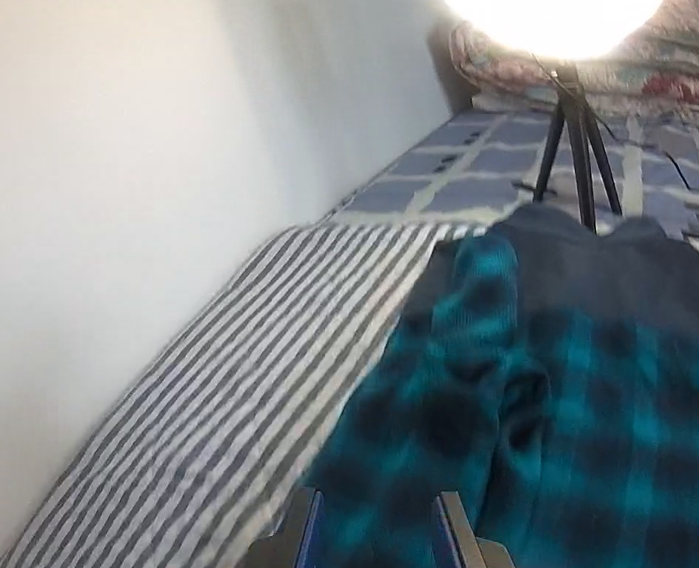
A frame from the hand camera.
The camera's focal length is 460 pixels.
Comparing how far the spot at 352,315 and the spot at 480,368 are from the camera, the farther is the spot at 352,315.
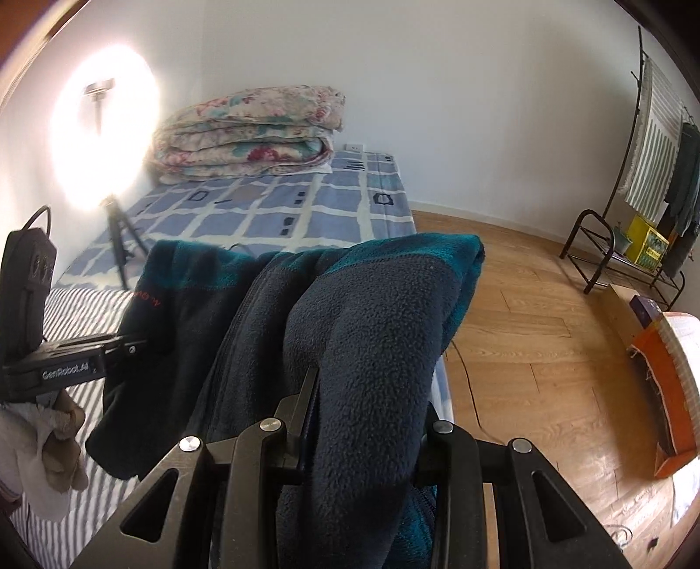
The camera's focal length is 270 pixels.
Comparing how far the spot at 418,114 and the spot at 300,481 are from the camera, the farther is the spot at 418,114.
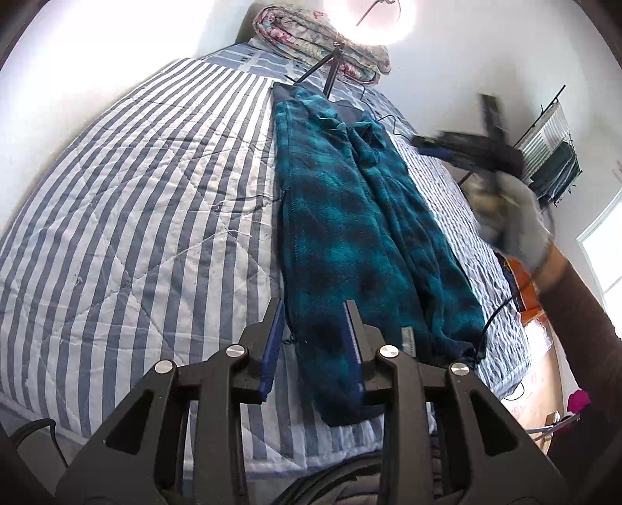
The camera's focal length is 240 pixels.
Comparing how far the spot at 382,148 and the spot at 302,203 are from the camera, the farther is the spot at 382,148.
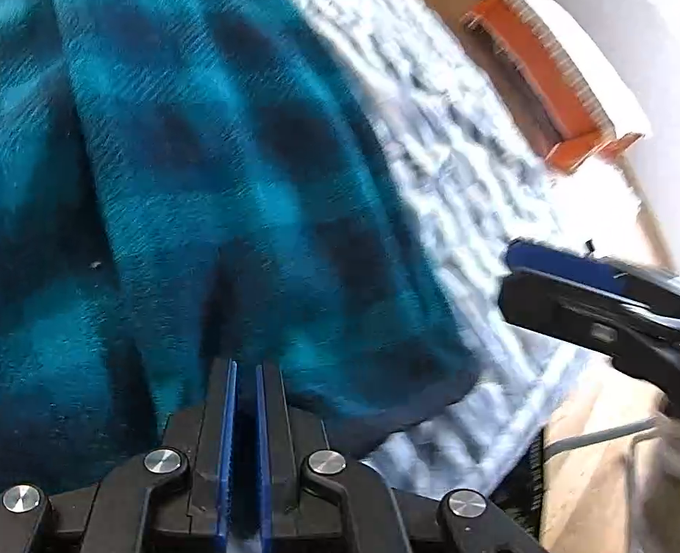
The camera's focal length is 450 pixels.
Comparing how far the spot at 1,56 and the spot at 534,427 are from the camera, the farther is the spot at 534,427.
